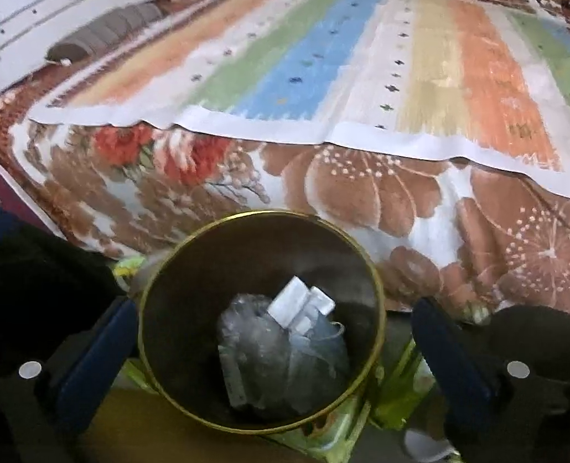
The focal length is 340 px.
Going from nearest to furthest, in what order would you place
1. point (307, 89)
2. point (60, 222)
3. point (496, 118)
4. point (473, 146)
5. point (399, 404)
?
point (473, 146) → point (496, 118) → point (307, 89) → point (399, 404) → point (60, 222)

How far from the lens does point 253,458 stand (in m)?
0.261

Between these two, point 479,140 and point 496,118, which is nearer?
point 479,140

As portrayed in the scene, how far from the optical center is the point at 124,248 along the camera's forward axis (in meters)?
0.783

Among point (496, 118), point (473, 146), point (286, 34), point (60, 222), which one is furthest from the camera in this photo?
point (60, 222)

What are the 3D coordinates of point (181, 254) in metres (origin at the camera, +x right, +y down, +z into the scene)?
(-0.117, 0.027, 0.374)

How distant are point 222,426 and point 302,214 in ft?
0.763

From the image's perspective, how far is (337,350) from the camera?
1.399ft

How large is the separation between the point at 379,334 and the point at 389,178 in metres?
0.154

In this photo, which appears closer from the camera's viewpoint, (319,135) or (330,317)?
(319,135)

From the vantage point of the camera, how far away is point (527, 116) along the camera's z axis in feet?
1.195

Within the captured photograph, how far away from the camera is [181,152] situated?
16.33 inches

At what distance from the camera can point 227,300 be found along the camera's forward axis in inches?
18.31

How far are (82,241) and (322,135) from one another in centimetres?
72.8

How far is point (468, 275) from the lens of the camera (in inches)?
13.24

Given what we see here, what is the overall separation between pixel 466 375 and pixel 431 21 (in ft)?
2.557

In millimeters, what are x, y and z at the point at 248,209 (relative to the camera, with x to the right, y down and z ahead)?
(-44, -27, 407)

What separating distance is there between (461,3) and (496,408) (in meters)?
1.064

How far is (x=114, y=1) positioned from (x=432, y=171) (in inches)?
54.49

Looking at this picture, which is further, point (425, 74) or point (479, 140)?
point (425, 74)

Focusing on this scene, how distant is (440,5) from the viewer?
2.291ft

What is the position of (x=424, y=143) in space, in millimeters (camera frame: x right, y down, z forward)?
(150, -92, 334)

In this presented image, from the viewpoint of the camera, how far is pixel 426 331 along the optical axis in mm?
102
